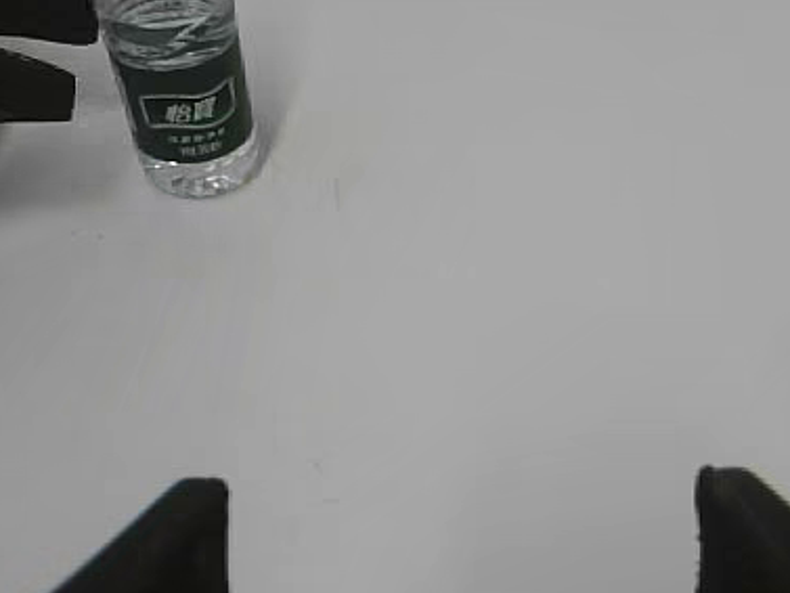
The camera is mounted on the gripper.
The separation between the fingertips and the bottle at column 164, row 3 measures 36.4 centimeters.
